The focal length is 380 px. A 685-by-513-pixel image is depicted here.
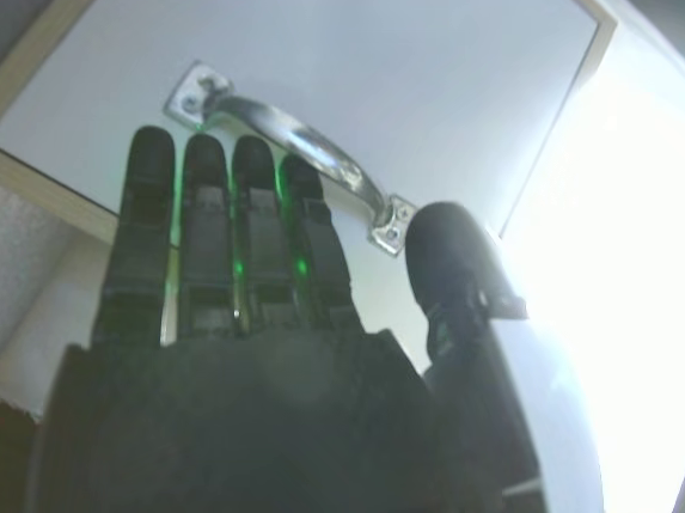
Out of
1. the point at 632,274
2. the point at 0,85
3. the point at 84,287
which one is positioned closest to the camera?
the point at 0,85

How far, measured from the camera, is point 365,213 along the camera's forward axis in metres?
0.21

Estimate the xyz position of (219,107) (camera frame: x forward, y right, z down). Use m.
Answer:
(0.191, -0.060, -0.073)

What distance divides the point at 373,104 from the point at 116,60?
13.1 cm

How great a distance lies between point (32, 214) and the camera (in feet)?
0.81

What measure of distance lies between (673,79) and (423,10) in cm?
57.5

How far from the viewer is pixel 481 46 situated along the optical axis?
9.47 inches

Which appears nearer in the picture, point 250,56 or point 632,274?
point 250,56

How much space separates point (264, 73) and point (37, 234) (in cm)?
19.7

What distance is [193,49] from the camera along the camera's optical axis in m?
0.20

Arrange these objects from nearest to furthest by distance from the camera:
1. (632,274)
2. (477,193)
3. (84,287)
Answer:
(477,193), (84,287), (632,274)

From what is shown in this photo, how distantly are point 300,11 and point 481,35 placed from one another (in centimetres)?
11.3

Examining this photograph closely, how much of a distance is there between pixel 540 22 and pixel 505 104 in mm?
71

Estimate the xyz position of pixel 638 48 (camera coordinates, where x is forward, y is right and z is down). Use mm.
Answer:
(543, 433, -306)

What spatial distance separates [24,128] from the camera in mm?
172

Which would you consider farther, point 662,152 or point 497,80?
point 662,152

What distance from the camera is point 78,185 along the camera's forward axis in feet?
0.58

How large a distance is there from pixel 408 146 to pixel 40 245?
266 mm

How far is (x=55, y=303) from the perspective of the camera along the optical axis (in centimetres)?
33.0

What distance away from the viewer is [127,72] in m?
0.19

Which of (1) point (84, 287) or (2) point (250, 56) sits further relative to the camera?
(1) point (84, 287)

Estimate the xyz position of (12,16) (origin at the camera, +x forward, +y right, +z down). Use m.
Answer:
(0.161, -0.139, -0.102)

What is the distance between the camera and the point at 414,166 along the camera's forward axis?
0.733 feet
